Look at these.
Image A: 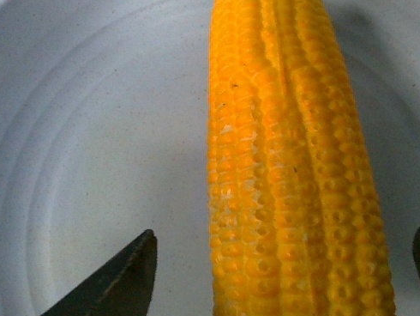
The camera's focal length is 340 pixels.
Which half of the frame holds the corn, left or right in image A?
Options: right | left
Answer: right
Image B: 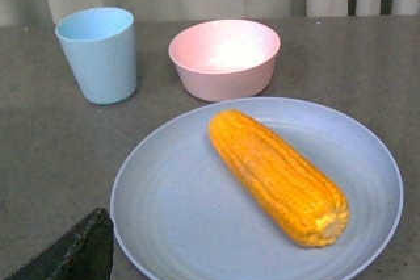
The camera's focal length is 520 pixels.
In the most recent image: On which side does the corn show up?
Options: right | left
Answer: right
